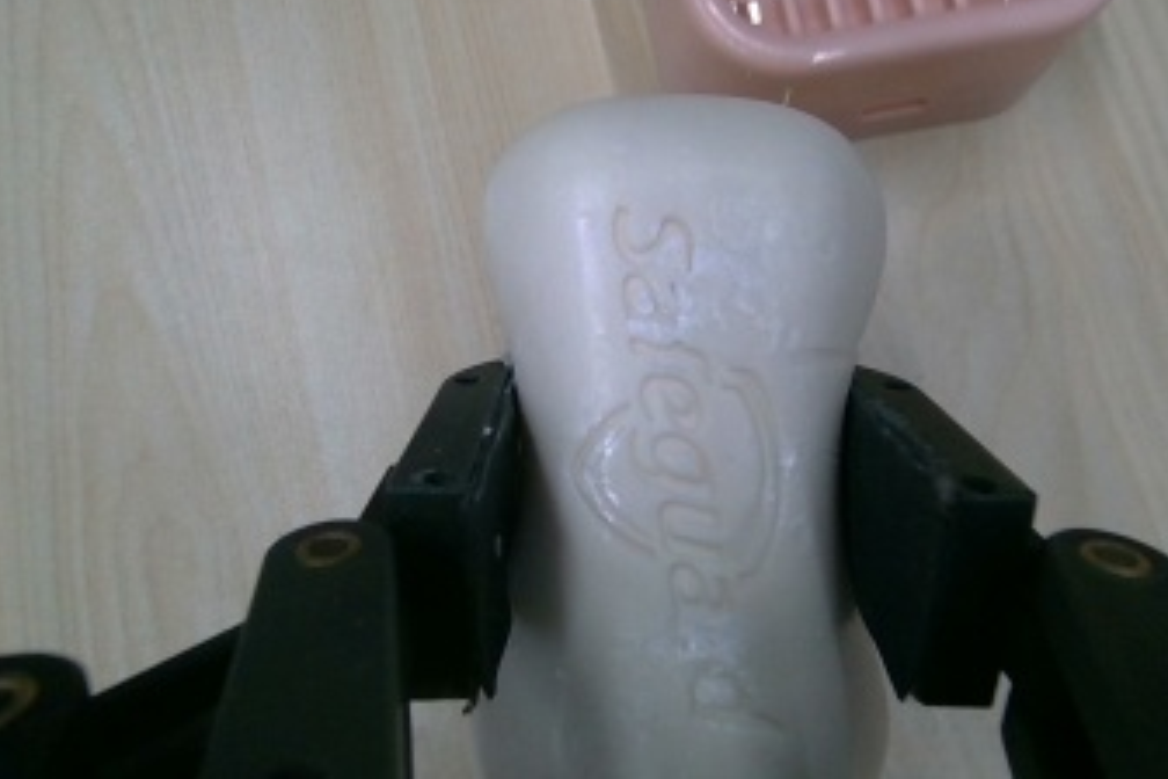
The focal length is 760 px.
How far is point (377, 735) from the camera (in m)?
0.05
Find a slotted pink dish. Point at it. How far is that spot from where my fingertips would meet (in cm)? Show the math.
Where the fingertips would meet: pixel (656, 405), depth ≈ 11.2 cm
Slotted pink dish: pixel (888, 36), depth ≈ 13.6 cm
Forward = object depth − fingertip depth = 13.6 − 11.2 = 2.4 cm
Right of the fingertips ≈ 4.4 cm
Down from the fingertips ≈ -6.5 cm
Total distance = √(forward² + right² + down²) = √(2.4² + 4.4² + (-6.5)²) = 8.2 cm
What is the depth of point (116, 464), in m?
0.16
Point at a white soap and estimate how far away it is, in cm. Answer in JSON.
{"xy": [686, 210], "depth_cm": 7.4}
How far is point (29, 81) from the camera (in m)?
0.17
